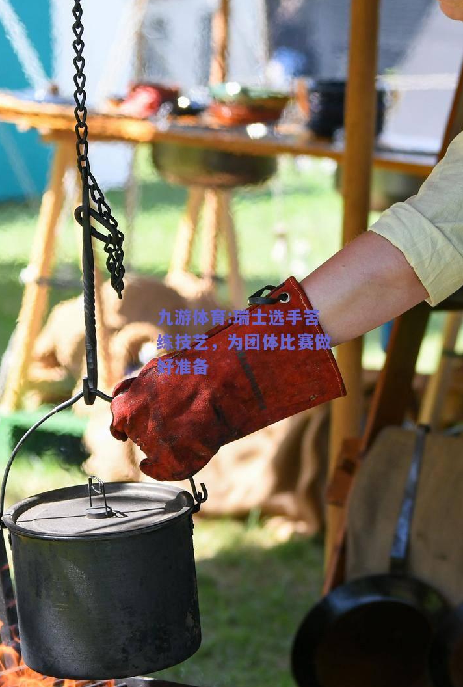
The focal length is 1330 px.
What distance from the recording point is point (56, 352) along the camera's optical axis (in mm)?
5562

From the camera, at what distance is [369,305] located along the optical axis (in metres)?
1.73

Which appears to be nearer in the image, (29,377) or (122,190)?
(29,377)

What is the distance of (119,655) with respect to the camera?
1.75 m

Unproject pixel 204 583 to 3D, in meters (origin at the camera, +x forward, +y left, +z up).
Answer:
(4.54, 0.09, -0.82)

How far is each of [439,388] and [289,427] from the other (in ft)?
2.49

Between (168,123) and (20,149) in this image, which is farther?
(20,149)

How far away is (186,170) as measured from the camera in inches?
227

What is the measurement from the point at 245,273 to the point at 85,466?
423 centimetres

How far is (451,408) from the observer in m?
4.89

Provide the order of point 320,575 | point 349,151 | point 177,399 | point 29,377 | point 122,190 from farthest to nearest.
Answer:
point 122,190 > point 29,377 > point 320,575 > point 349,151 > point 177,399

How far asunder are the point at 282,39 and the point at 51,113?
34.1 ft

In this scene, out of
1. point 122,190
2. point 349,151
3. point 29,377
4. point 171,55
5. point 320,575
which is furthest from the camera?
point 171,55

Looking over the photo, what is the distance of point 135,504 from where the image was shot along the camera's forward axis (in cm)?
190

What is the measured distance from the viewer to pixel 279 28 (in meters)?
15.3

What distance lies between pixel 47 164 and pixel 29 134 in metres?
0.35

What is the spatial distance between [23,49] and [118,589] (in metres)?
7.74

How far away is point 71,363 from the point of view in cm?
547

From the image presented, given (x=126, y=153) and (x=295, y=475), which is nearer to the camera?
(x=295, y=475)

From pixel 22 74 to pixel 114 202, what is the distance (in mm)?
1399

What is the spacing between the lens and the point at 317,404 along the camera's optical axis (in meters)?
1.71

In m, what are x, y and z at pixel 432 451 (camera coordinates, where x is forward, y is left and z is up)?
(3.19, -0.48, -0.26)

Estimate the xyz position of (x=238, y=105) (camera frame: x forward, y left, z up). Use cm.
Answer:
(516, -3, 92)
